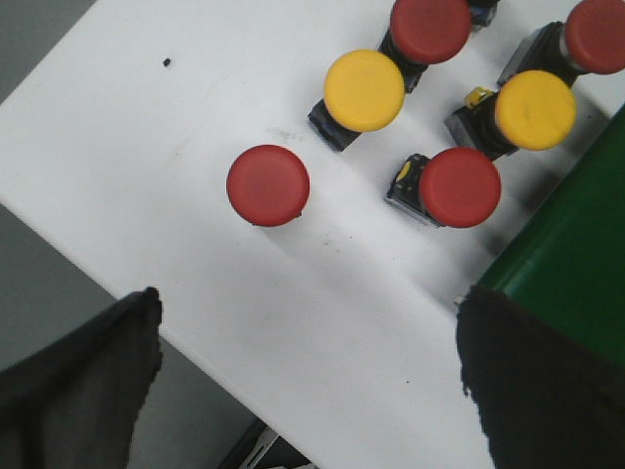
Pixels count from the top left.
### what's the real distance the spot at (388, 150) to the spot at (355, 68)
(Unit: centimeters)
8.6cm.

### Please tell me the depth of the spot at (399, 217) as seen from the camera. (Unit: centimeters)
30.2cm.

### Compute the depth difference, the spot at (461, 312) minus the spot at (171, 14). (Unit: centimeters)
-16.6cm.

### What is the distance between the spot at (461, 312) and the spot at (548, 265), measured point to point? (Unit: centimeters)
14.0cm.

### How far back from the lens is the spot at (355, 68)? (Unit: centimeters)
22.1cm.

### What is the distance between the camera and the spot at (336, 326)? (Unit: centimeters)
30.2cm.

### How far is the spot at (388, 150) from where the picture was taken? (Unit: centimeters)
29.9cm.

